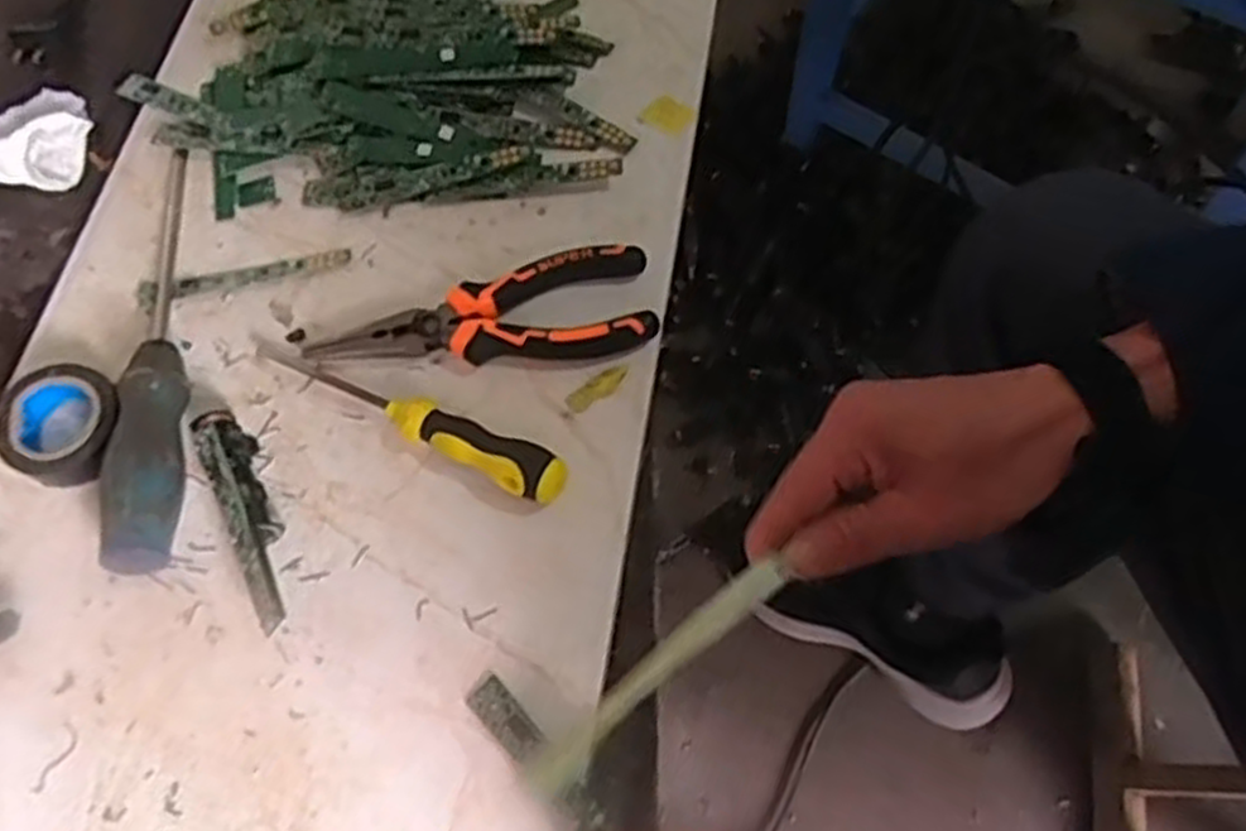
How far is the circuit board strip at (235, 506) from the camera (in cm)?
39.8
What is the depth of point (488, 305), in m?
0.43
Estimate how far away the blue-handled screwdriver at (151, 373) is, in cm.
43.2
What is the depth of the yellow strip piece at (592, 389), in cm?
43.8
